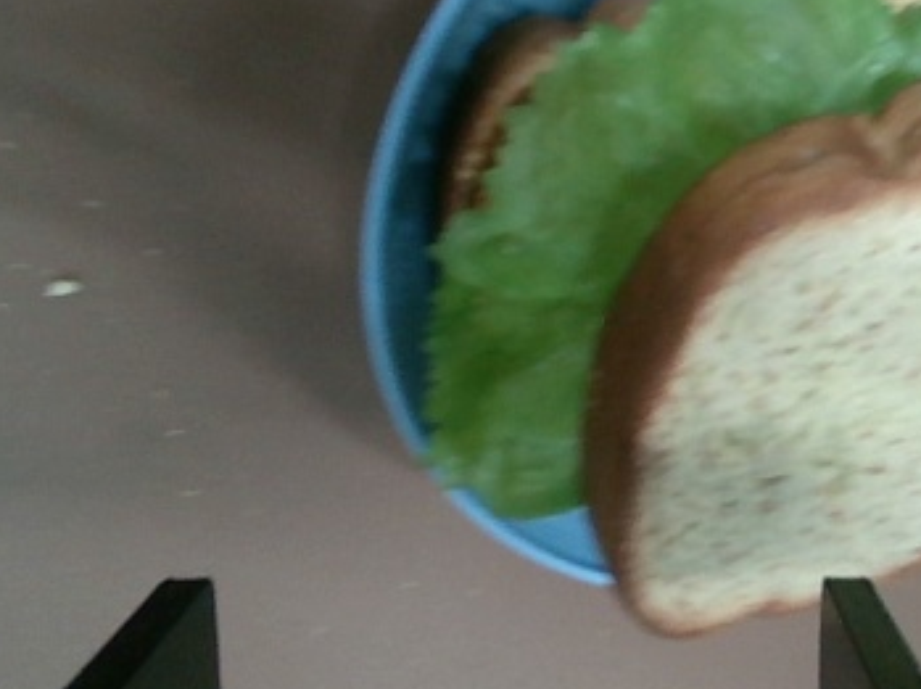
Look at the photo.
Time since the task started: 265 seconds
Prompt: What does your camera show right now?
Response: My camera shows a partly assembled sandwich with lettuce on a blue dish, with my dark gripper fingers at the bottom of the view.

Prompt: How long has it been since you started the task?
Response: It has been 265 seconds since I started the task.

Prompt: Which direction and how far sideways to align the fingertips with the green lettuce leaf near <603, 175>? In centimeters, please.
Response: right: 1.3

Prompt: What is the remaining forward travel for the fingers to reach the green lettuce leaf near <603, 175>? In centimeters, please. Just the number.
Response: 1.3

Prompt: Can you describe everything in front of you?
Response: A blue plate or shallow bowl sits on a brownish-grey surface, holding a sandwich being put together, with green lettuce over a lower layer of bread and another slice of bread resting partly on top. A few pale crumbs are scattered on the surface to the left. The dark tips of my gripper show at the two bottom corners.

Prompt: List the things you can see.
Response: Bread slices, lettuce, blue dish, crumbs, gripper fingers

